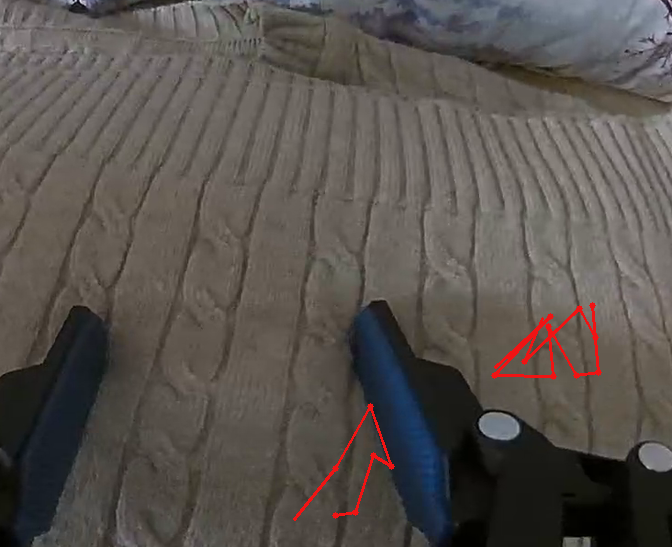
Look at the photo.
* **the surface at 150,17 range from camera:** 0.196 m.
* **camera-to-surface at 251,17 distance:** 0.187 m.
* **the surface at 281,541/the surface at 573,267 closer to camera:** The surface at 281,541.
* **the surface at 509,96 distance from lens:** 0.191 m.
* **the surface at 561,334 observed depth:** 0.129 m.
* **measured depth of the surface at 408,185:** 0.153 m.
